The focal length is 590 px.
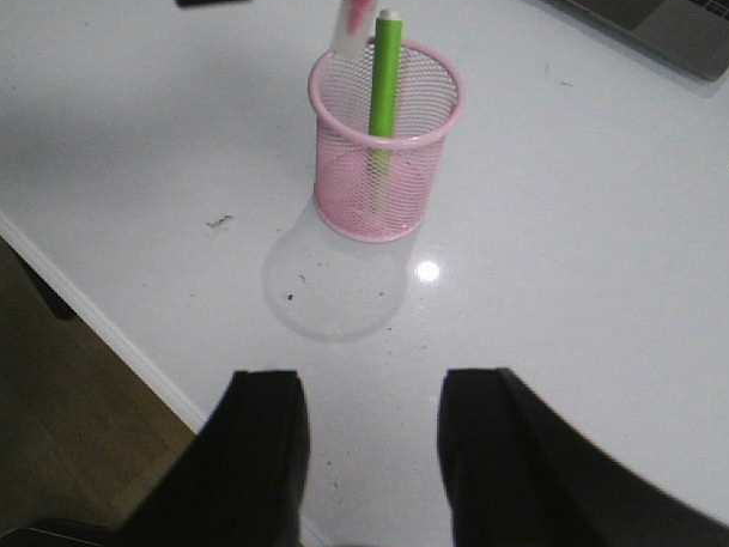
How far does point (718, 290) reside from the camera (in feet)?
1.305

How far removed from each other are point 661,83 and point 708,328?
0.775 feet

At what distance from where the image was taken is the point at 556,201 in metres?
0.427

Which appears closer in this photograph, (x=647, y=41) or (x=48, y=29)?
(x=48, y=29)

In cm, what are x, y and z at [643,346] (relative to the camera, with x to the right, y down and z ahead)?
(17.2, 4.5, 37.1)

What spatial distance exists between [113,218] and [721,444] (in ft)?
1.290

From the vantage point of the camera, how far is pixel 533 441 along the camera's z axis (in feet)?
0.291

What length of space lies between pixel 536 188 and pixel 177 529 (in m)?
0.396

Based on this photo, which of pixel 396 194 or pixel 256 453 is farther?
pixel 396 194

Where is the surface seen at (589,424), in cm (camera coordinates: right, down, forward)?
(12.8, 8.6, 34.2)

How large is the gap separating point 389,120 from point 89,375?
38.42 inches

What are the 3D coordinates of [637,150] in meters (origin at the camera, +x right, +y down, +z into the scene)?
(0.212, -0.096, 0.461)

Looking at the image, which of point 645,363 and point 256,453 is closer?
point 256,453

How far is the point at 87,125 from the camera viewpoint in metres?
0.428

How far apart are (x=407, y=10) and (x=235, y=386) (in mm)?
504

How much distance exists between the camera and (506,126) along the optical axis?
46.4 centimetres

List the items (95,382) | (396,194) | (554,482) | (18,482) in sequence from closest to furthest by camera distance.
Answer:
(554,482), (396,194), (18,482), (95,382)

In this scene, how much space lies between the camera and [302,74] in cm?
47.6

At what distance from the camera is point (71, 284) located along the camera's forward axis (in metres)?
0.360

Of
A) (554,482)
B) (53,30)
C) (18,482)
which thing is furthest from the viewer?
(18,482)

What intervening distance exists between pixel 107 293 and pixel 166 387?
74 mm

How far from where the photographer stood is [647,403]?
1.152ft

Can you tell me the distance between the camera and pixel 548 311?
0.378 meters
